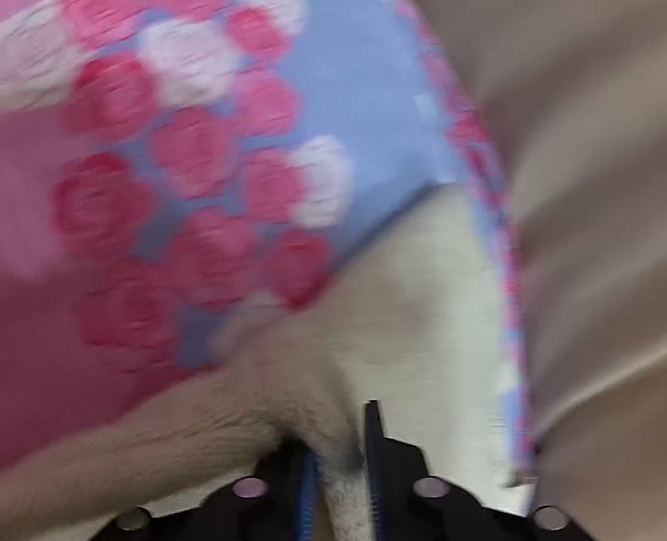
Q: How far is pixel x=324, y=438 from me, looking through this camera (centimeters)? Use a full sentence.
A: The camera is separated from pixel x=324, y=438 by 9.2 centimeters.
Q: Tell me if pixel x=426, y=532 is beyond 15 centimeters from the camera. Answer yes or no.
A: no
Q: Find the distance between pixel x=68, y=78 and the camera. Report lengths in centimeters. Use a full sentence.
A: The z-distance from the camera to pixel x=68, y=78 is 7.5 centimeters.
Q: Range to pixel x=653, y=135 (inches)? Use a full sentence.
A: In this image, the depth of pixel x=653, y=135 is roughly 8.9 inches.
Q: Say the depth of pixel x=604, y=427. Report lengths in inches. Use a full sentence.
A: The estimated depth of pixel x=604, y=427 from the camera is 12.8 inches.
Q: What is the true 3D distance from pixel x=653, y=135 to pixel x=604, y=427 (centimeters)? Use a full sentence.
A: The actual distance between pixel x=653, y=135 and pixel x=604, y=427 is close to 30.2 centimeters.
